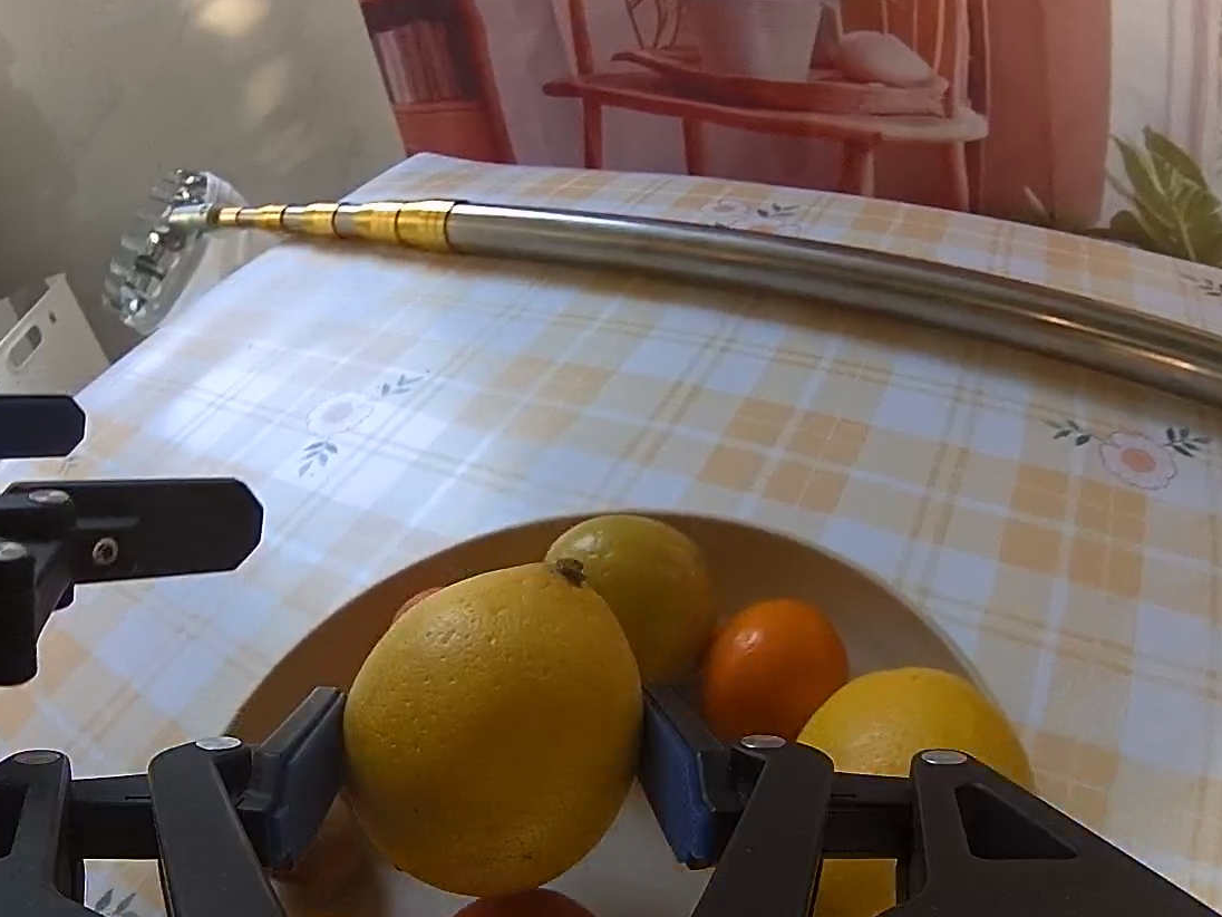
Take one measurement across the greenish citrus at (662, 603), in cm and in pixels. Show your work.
Real size ≈ 4.3 cm
Edges: (590, 517), (702, 651)
Size in the image = √((702 - 590)² + (651 - 517)²) = 175 px
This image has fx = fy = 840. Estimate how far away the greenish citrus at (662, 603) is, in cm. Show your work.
Depth = focal length · real size / size in the image = 840 · 4.3 / 175 = 20.6 cm
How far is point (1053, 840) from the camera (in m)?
0.065
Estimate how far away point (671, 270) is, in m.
0.363
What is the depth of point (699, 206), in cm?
43.6
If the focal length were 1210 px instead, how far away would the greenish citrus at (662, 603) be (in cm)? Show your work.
Depth = focal length · real size / size in the image = 1210 · 4.3 / 175 = 29.7 cm
